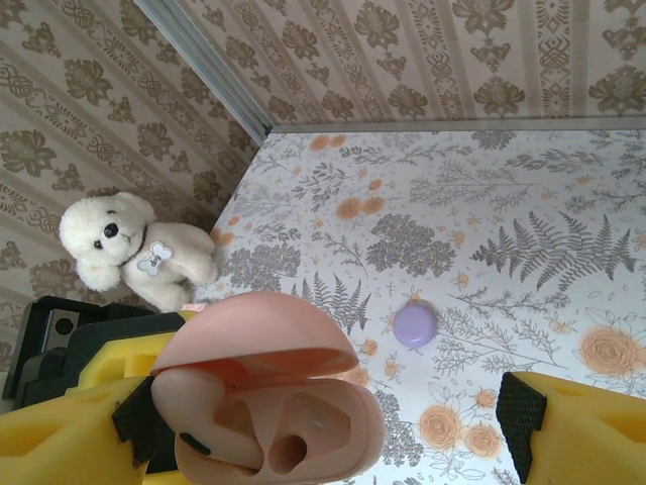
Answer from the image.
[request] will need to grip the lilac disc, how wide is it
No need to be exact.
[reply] 0.05 meters
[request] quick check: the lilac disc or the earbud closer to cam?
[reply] the earbud
